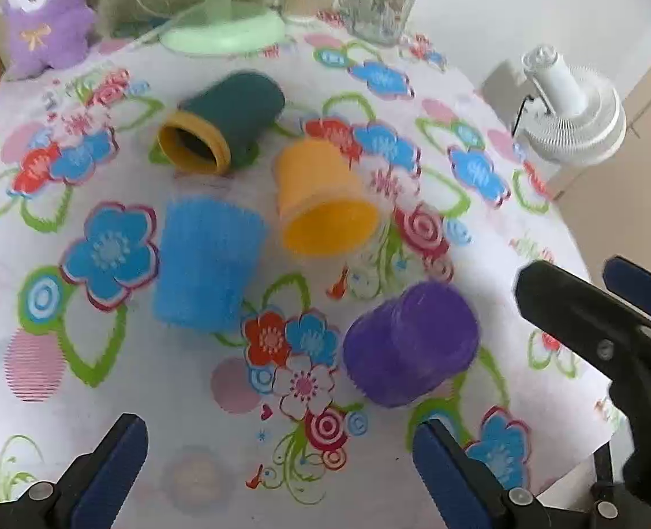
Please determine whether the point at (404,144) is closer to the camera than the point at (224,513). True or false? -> False.
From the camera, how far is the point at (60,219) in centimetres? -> About 24.0 centimetres.
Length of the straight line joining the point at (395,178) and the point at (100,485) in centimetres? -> About 32.4 centimetres.
